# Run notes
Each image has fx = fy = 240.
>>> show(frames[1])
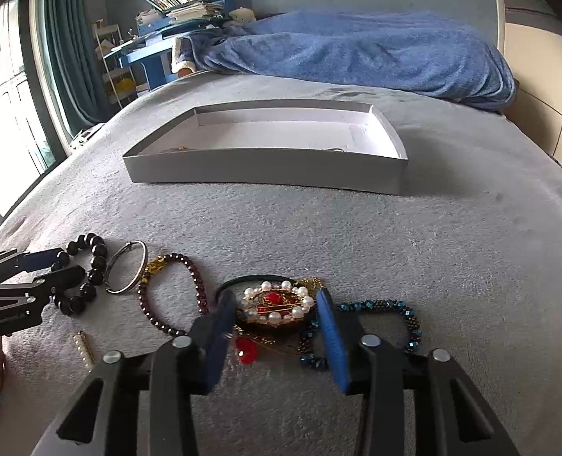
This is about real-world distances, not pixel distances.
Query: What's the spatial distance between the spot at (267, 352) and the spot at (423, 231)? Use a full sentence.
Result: As the crow flies, the spot at (267, 352) to the spot at (423, 231) is 145 millimeters.
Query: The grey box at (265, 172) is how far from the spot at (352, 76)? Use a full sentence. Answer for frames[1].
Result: Taking depth into account, the spot at (352, 76) and the grey box at (265, 172) are 729 millimeters apart.
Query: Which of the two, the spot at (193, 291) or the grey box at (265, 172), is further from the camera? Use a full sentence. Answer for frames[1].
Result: Of the pair the spot at (193, 291) and the grey box at (265, 172), the one farther out is the grey box at (265, 172).
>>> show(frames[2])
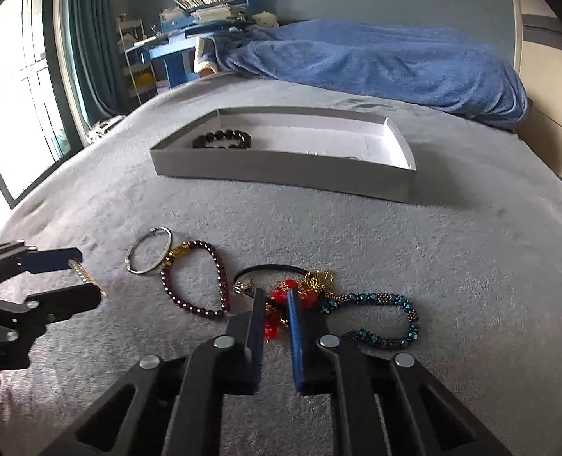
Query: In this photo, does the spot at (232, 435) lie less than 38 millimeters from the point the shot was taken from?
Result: no
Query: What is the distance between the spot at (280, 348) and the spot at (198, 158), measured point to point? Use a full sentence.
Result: The vector from the spot at (280, 348) to the spot at (198, 158) has a length of 202 millimeters.
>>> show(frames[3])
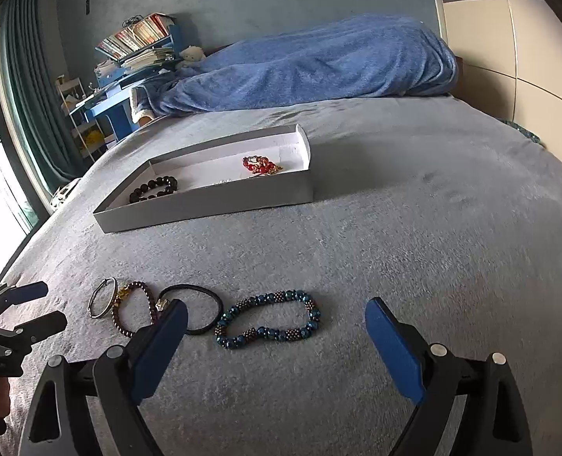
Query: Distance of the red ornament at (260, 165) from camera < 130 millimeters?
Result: no
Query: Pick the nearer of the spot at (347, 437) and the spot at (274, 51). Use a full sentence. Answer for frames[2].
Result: Of the spot at (347, 437) and the spot at (274, 51), the lower depth value goes to the spot at (347, 437).
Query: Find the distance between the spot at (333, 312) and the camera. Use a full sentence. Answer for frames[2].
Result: Relative to the camera, the spot at (333, 312) sits at a depth of 138 millimeters.
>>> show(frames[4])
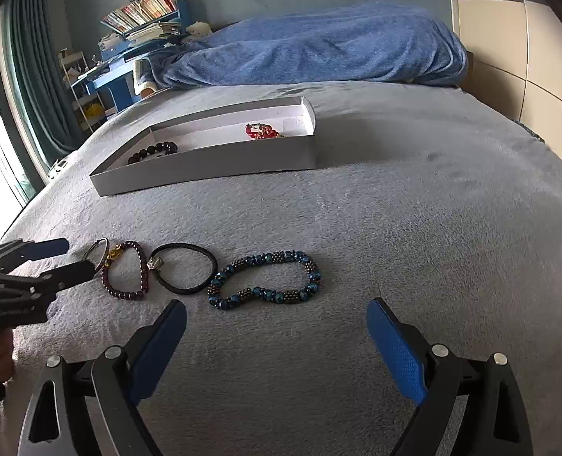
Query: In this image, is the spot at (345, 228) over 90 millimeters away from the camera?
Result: yes
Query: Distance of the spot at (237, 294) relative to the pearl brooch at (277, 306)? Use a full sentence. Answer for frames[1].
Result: The Euclidean distance from the pearl brooch at (277, 306) to the spot at (237, 294) measures 30 millimeters.
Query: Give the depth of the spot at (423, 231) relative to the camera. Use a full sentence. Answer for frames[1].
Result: In camera coordinates, the spot at (423, 231) has a depth of 167 millimeters.
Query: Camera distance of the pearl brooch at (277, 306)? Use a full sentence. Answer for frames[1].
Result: The z-distance from the camera to the pearl brooch at (277, 306) is 121 millimeters.
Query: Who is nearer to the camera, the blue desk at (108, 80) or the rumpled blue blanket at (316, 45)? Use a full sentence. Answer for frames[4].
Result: Of the blue desk at (108, 80) and the rumpled blue blanket at (316, 45), the shallower in depth is the rumpled blue blanket.
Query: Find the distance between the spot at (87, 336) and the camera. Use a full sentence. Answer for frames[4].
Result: The spot at (87, 336) has a depth from the camera of 119 millimeters.
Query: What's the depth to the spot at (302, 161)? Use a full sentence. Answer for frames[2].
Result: Looking through the camera, the spot at (302, 161) is about 213 millimeters away.
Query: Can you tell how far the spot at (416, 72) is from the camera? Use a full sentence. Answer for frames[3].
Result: Relative to the camera, the spot at (416, 72) sits at a depth of 602 millimeters.
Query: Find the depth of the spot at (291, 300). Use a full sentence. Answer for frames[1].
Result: Along the camera's viewing axis, the spot at (291, 300) is 126 millimeters out.
